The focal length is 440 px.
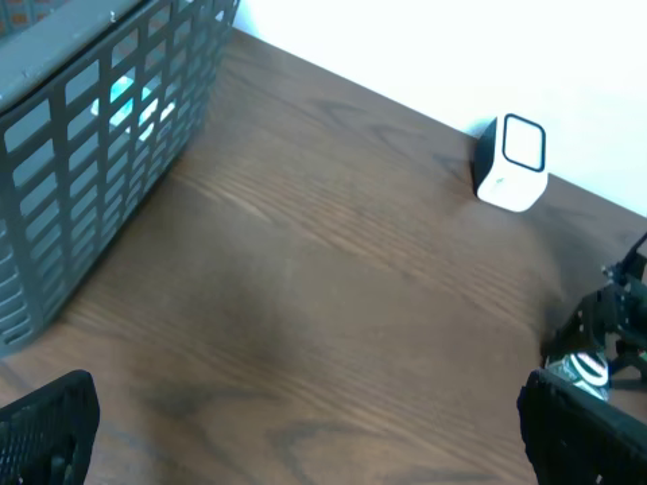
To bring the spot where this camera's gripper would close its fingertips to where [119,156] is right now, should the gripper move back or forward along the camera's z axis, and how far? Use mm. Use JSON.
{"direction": "forward", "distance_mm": 198}

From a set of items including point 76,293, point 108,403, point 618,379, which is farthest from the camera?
point 618,379

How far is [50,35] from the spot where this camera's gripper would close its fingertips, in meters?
0.160

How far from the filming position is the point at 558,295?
0.588 meters

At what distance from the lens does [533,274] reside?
0.594 meters

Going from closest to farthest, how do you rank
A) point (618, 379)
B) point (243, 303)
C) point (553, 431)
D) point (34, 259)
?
point (553, 431) → point (34, 259) → point (243, 303) → point (618, 379)

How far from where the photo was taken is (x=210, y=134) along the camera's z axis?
0.535 metres

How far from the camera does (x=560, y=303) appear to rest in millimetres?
580

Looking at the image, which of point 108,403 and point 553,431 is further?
point 108,403

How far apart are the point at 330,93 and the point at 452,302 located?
1.197ft

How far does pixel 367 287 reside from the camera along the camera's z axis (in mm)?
485

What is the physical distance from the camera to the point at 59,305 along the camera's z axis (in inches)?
13.29

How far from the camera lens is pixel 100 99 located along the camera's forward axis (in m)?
0.230

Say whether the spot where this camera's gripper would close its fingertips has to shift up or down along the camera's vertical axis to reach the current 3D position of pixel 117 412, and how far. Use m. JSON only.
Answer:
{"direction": "down", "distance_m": 0.099}

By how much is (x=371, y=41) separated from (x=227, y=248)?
0.415 metres

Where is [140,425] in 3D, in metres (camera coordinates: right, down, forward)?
(-0.142, 0.142, 0.333)

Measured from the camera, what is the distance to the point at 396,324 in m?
0.472

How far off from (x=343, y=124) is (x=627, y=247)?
49.6cm

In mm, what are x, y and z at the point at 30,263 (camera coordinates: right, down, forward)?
(-172, 12, 249)

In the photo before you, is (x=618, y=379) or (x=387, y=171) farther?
(x=387, y=171)

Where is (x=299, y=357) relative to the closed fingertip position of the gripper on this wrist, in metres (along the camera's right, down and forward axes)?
(-0.018, 0.074, 0.316)

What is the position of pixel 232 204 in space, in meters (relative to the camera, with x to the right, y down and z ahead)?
(-0.102, -0.043, 0.485)

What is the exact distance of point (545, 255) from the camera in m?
0.626

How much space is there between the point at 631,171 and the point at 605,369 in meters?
0.431

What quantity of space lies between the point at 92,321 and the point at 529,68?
65.5 centimetres

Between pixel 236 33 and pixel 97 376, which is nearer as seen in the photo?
pixel 97 376

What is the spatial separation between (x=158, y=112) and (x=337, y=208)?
266 millimetres
